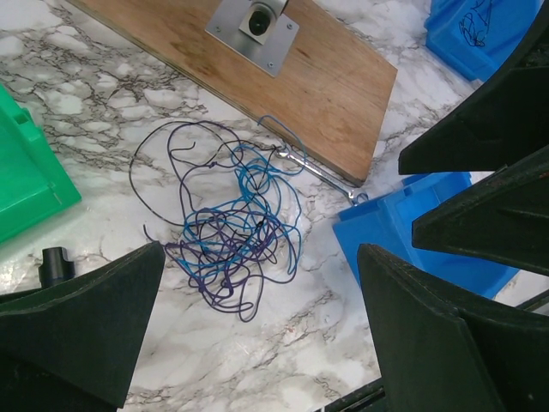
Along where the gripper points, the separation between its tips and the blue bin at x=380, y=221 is 126 mm.
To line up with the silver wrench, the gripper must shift right.
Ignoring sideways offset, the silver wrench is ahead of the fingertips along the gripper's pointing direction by 226 mm.
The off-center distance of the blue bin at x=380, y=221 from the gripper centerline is 110 mm right.
